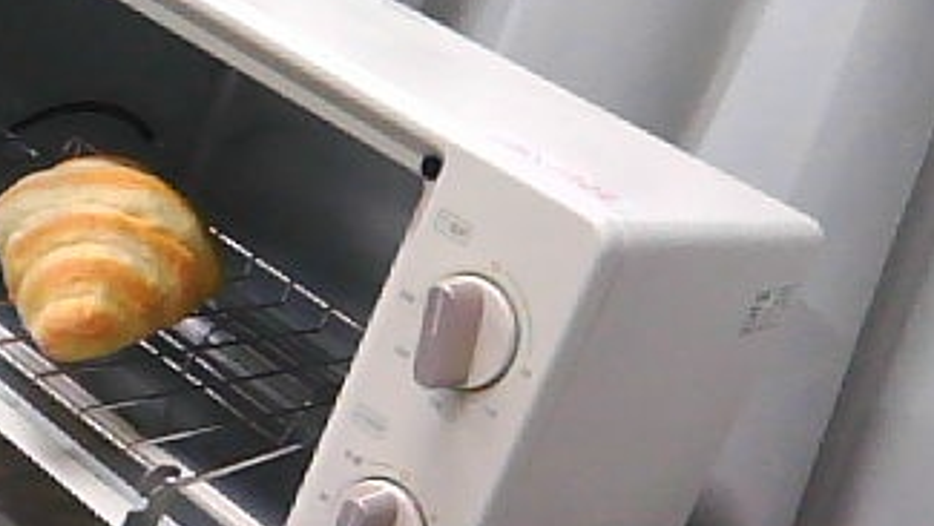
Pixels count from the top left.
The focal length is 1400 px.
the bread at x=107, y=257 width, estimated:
7.0 cm.
